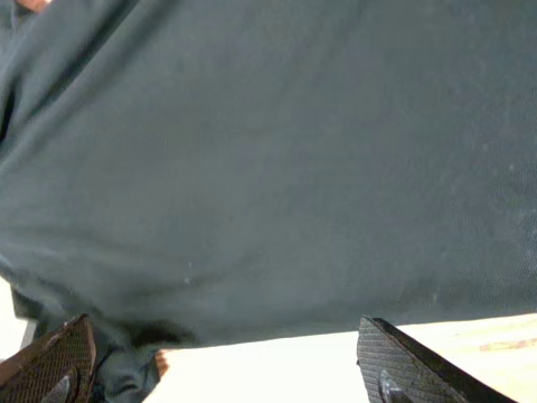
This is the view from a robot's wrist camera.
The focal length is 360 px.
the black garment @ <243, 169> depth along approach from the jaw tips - 0.20 m
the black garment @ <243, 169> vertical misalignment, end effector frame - down by 0.03 m
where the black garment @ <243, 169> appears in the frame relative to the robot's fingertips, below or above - above
